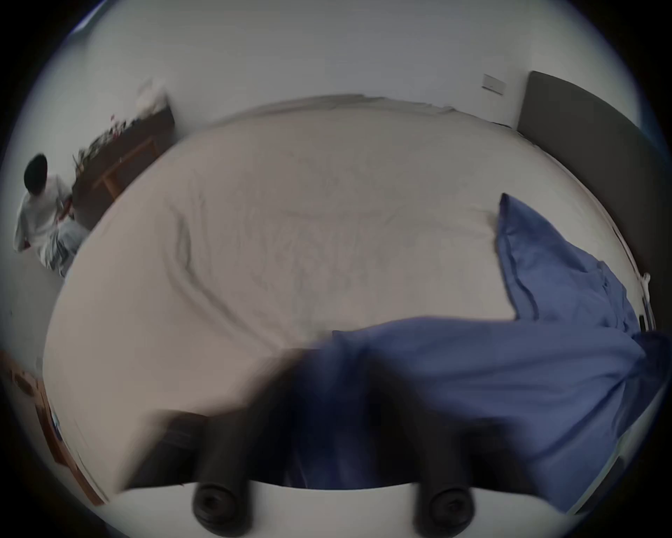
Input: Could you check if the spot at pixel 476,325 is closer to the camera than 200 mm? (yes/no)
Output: Yes
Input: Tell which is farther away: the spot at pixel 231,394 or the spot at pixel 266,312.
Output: Between the spot at pixel 266,312 and the spot at pixel 231,394, the one that lies farther from the camera is the spot at pixel 266,312.
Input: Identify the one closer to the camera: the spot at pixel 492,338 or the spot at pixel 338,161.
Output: Of the spot at pixel 492,338 and the spot at pixel 338,161, the shallower in depth is the spot at pixel 492,338.
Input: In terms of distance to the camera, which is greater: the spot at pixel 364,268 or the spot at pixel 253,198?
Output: Comparing the spot at pixel 253,198 and the spot at pixel 364,268, the more distant object is the spot at pixel 253,198.
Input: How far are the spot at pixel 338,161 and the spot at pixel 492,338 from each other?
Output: The distance from the spot at pixel 338,161 to the spot at pixel 492,338 is 268 mm.
